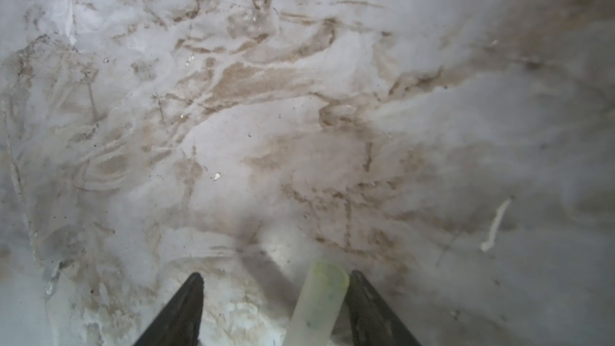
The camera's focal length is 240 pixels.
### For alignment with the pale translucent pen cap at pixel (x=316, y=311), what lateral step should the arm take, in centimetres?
1.6 to the right

